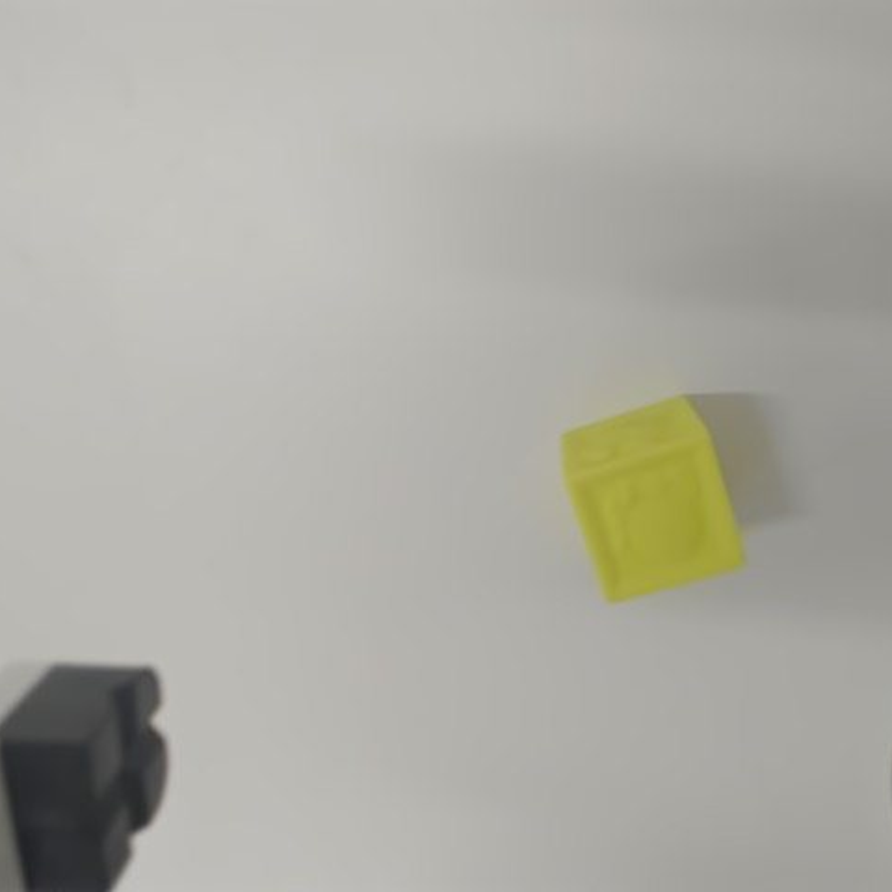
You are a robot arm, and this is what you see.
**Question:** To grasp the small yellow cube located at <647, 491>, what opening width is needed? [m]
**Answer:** 0.054 m.

